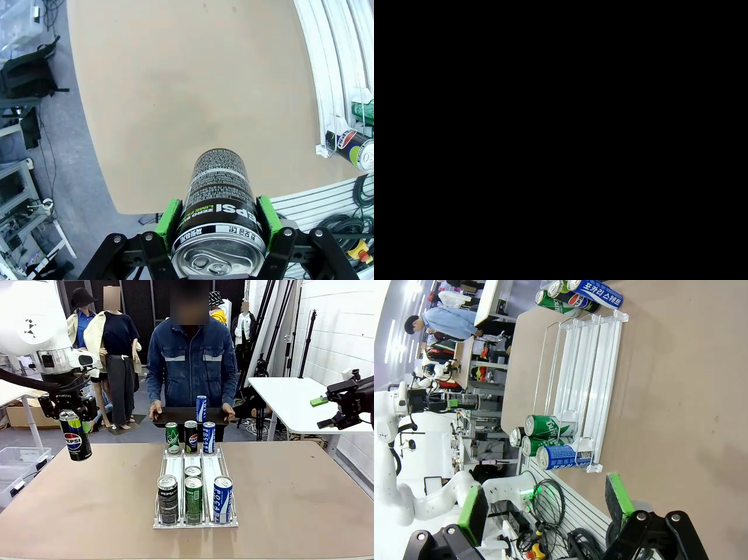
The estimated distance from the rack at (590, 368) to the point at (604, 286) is 8.3 in.
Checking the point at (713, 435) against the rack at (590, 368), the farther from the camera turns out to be the rack at (590, 368).
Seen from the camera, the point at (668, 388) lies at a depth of 14.7 in.
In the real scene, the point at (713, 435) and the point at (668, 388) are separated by 4.9 in, point to point.
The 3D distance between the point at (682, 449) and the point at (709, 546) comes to 7.5 in.
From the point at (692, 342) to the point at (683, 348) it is 0.8 in.
